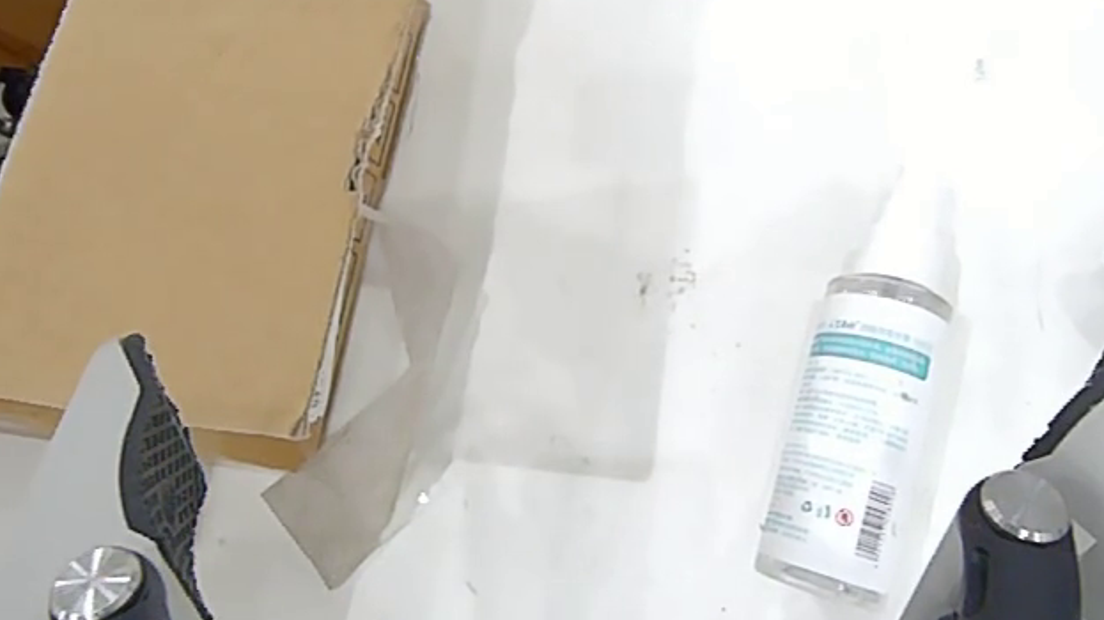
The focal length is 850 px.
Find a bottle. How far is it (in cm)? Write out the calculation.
Pixel: (847, 477)
Edges: (804, 365), (931, 399)
Size in pixels = √((931 − 804)² + (399 − 365)²) = 131 px
True size ≈ 3.9 cm
Distance = focal length × true size ÷ size in pixels = 850 × 3.9 ÷ 131 = 25.3 cm
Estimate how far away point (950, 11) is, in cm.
31.8
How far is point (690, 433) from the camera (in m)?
0.304
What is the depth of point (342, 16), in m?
0.228
